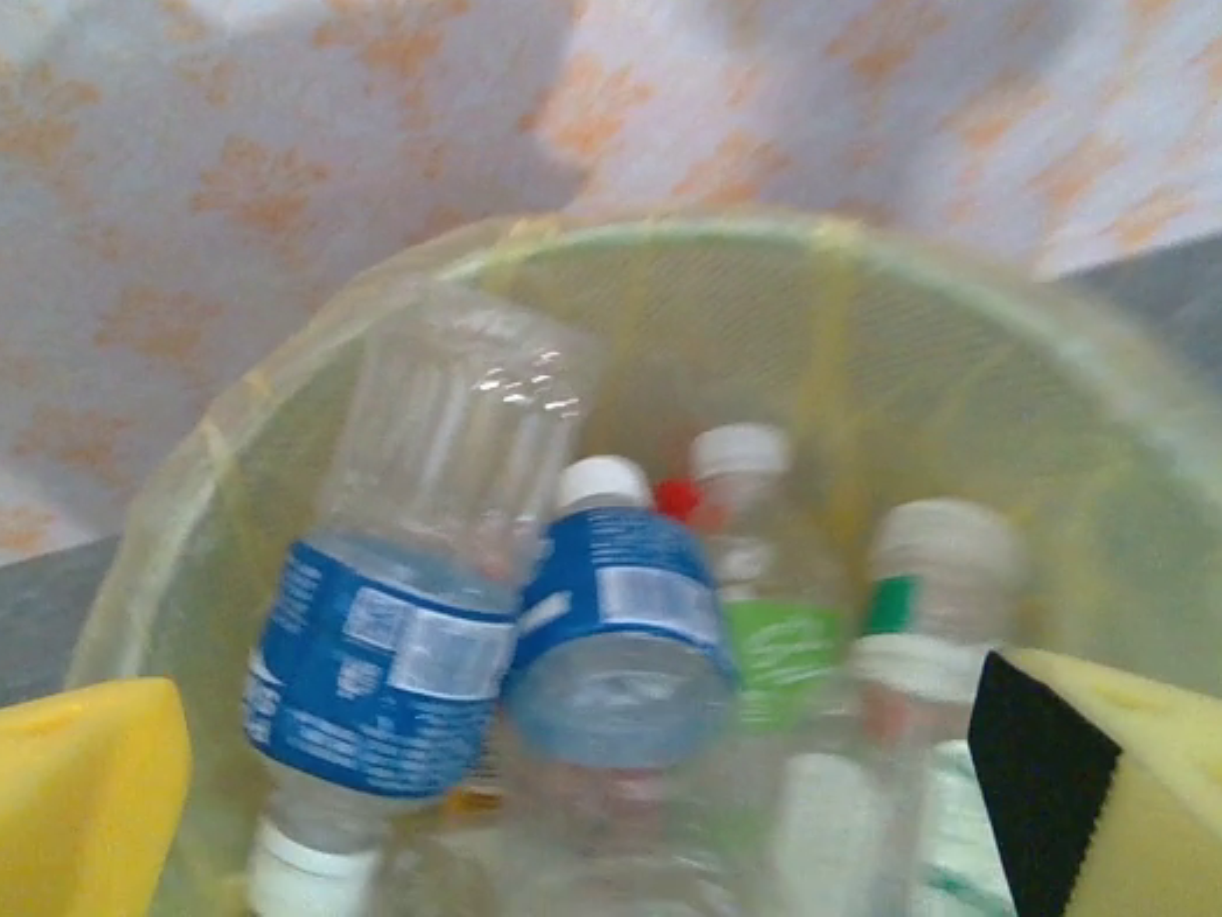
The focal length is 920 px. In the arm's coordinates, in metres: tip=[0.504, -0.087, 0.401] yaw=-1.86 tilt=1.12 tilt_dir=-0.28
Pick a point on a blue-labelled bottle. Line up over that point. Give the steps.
Blue-labelled bottle: pixel (399, 614)
Going straight down, the gripper lands at: (598, 900)
Gap right in the picture ≈ -0.044 m
Gap up in the picture ≈ 0.053 m
Picture right, in the arm's axes = (cos(yaw), sin(yaw)) = (cos(-1.86), sin(-1.86)) = (-0.285, -0.958)
Picture up, in the arm's axes = (-sin(yaw), cos(yaw)) = (0.958, -0.285)
Move = gap right × picture right + gap up × picture up = -0.044 × (-0.285, -0.958) + 0.053 × (0.958, -0.285) = (0.063, 0.027) m
New position = tip + move = (0.504, -0.087) + (0.063, 0.027) = (0.567, -0.060) m
Length of the move = √(0.063² + 0.027²) = 0.069 m
Lined up before moving (within 0.02 m)? 0.069 ≥ 0.02, so no
